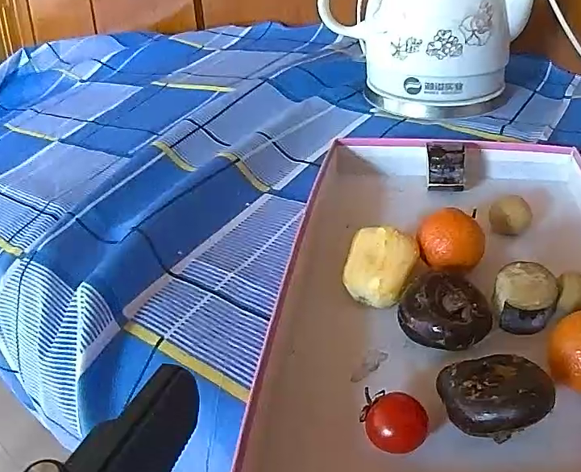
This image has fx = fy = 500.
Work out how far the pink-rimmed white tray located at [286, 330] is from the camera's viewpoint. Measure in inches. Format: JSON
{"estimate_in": 9.8}
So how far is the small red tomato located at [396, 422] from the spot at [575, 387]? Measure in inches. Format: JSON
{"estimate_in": 3.3}
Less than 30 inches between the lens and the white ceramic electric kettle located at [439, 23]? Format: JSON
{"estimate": true}
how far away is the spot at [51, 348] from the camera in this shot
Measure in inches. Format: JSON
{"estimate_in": 11.1}
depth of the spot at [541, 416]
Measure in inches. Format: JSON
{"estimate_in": 6.6}
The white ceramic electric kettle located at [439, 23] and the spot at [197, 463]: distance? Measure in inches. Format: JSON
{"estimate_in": 15.5}
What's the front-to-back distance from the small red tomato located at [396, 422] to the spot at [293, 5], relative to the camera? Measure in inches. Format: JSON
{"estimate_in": 21.4}
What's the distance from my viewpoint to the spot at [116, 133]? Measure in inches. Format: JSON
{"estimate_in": 20.6}
